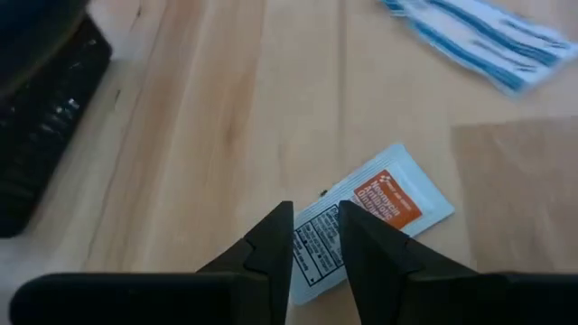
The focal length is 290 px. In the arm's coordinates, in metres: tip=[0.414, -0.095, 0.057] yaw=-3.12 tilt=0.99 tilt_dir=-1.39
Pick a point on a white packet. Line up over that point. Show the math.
White packet: pixel (390, 188)
Spot straight below the gripper: (320, 222)
Gap right in the picture ≈ 0.028 m
Gap up in the picture ≈ 0.010 m
Picture right, in the arm's axes = (cos(yaw), sin(yaw)) = (cos(-3.12), sin(-3.12)) = (-1.000, -0.022)
Picture up, in the arm's axes = (-sin(yaw), cos(yaw)) = (0.022, -1.000)
Move = gap right × picture right + gap up × picture up = 0.028 × (-1.000, -0.022) + 0.010 × (0.022, -1.000) = (-0.028, -0.011) m
Goal = tip + move = (0.414, -0.095) + (-0.028, -0.011) = (0.386, -0.106) m
Distance to move = √((-0.028)² + (-0.011)²) = 0.030 m
Lined up before moving (within 0.02 m)? 0.030 ≥ 0.02, so no
